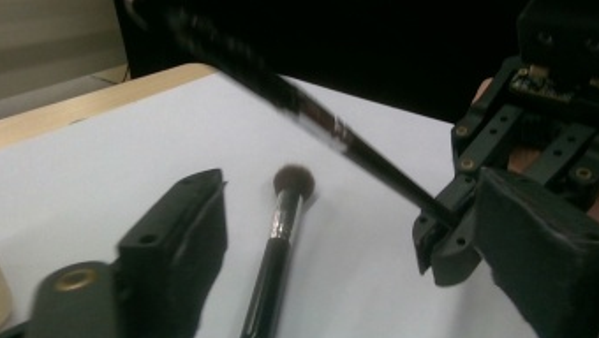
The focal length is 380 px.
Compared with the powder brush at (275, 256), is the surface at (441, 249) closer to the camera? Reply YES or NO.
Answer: YES.
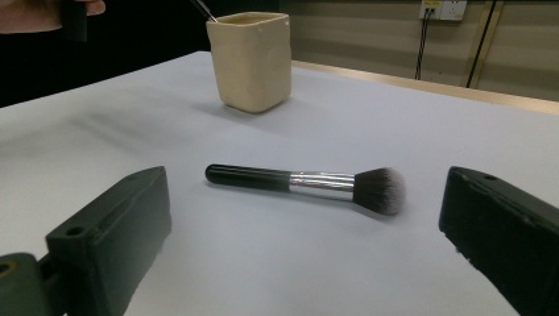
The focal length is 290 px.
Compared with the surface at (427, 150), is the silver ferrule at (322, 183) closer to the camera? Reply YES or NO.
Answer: YES.
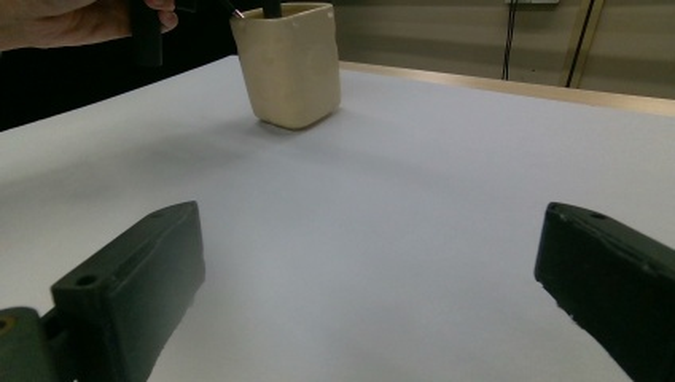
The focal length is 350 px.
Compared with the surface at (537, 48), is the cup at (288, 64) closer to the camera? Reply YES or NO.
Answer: YES.
